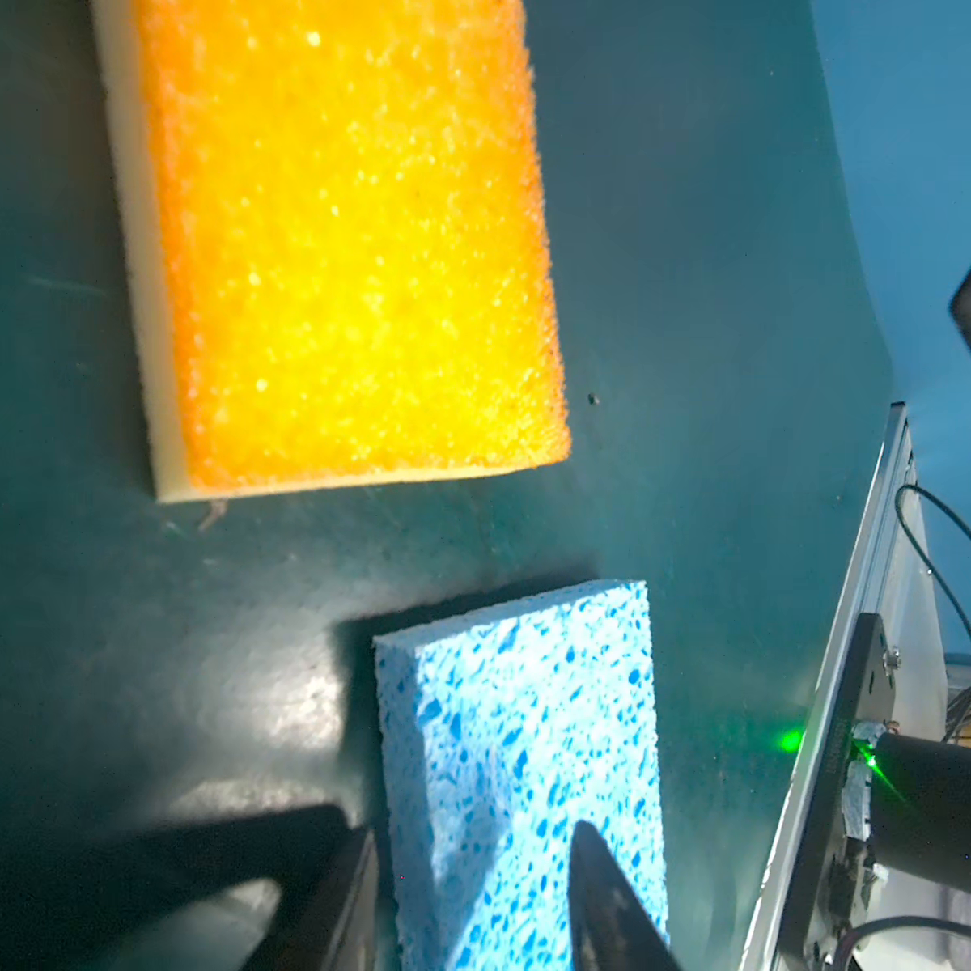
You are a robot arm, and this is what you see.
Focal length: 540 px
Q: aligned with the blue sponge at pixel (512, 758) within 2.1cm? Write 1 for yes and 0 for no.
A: 1
